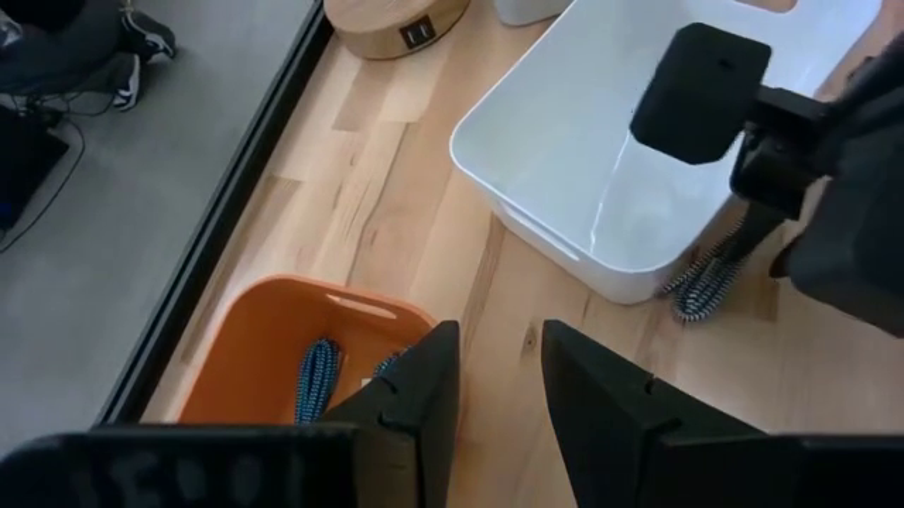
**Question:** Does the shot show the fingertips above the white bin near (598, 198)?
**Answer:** No.

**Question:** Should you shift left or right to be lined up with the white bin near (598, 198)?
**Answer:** The white bin near (598, 198)? right.

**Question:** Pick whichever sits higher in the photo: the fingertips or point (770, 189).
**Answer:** Point (770, 189) is higher in the photo.

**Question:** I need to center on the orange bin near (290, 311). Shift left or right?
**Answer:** It's left for the orange bin near (290, 311).

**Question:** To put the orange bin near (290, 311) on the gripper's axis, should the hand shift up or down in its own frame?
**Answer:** The gripper should go down.

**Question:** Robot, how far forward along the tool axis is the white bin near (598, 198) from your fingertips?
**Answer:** I'd say 7.9 inches.

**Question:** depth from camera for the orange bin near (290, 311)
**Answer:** Somewhere near 11.3 inches.

